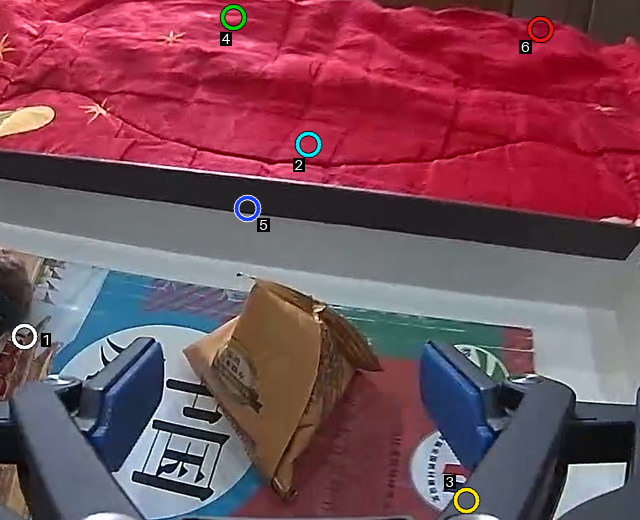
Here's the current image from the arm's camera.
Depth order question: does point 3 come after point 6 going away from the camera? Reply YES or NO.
NO.
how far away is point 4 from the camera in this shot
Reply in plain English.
Looks like 40.6 cm.
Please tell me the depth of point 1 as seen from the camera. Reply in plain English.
Looks like 20.3 cm.
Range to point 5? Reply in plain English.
It's 22.5 cm away.
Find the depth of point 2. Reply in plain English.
It's roughly 30.9 cm from the lens.
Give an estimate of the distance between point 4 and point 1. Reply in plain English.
They're about 28.6 cm apart.
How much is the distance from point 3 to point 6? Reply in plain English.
roughly 42.6 cm
